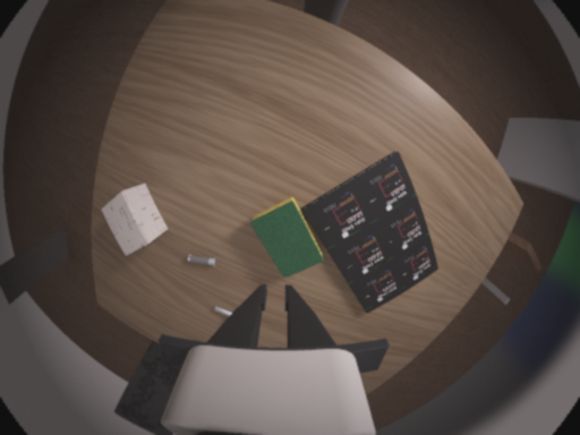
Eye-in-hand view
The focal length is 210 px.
As the crow flies, the book at (375, 232) to point (429, 159) is 0.135 m.
Between the book at (375, 232) and the box at (134, 219), the one closer to the camera is the box.
Of the two, point (403, 40) and point (429, 159), the one nearest the camera is point (429, 159).
